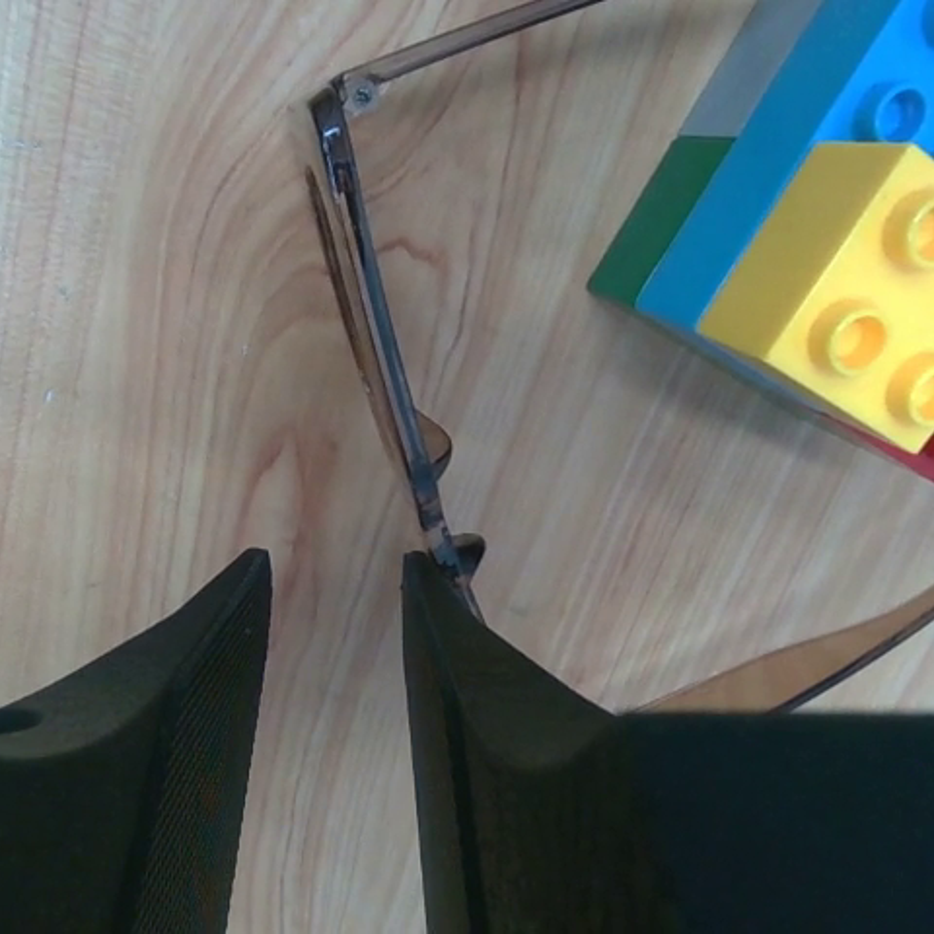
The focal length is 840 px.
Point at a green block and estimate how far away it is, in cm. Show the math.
Location: (697, 154)
Opposite edges: (608, 297), (706, 136)
Apparent size = sqrt((706 - 608)^2 + (297 - 136)^2) = 188 px
Real size ≈ 3.2 cm
Depth = focal length * real size / apparent size = 840 * 3.2 / 188 = 14.3 cm
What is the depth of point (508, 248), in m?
0.158
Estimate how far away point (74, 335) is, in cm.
14.9
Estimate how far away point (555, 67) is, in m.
0.148
